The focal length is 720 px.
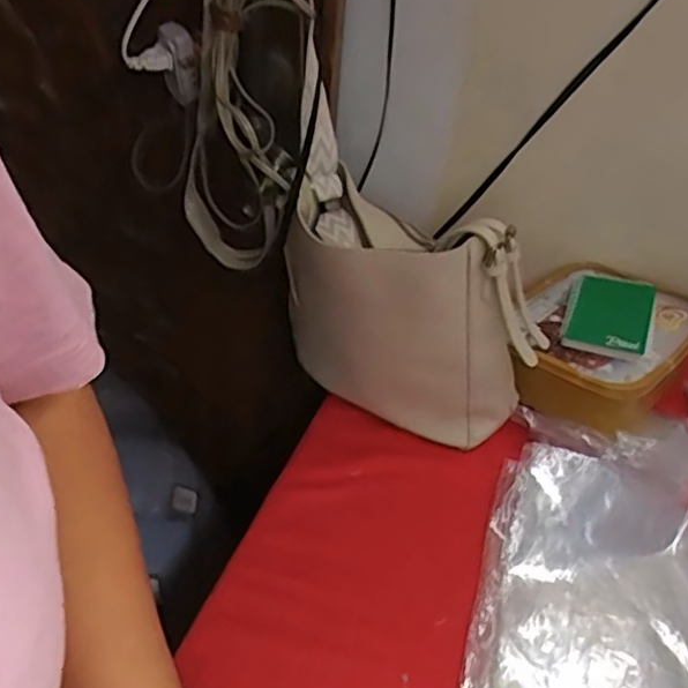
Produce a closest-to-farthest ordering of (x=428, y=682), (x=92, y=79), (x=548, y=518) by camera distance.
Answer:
(x=428, y=682)
(x=548, y=518)
(x=92, y=79)

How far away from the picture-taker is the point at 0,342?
0.32 meters

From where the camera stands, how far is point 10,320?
0.32 meters

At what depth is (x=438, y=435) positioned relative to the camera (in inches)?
26.89

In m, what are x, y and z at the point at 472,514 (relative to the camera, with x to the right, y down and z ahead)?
(0.112, 0.148, 0.616)

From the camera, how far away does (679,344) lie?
0.70 meters

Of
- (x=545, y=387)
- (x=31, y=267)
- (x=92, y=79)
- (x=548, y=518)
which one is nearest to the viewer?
(x=31, y=267)

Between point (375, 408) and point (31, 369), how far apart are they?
0.40 metres

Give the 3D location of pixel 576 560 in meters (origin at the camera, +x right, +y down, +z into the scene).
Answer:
(0.194, 0.180, 0.590)

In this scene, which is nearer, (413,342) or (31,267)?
(31,267)

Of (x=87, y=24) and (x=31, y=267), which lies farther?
(x=87, y=24)

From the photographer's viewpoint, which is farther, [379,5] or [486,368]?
[379,5]

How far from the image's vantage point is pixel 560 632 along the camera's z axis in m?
0.54

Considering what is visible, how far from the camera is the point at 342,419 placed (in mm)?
710

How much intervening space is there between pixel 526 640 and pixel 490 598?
0.04m

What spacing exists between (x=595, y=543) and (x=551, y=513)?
4.4 cm

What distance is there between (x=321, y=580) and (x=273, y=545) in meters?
0.06

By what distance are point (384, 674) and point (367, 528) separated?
0.432 ft

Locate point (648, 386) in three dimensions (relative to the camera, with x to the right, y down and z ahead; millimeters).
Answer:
(281, 39, 658)

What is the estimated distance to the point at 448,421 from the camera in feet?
2.19

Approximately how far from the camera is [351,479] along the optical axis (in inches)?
25.71

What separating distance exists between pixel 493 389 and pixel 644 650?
24.8 centimetres

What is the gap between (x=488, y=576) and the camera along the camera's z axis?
1.884ft
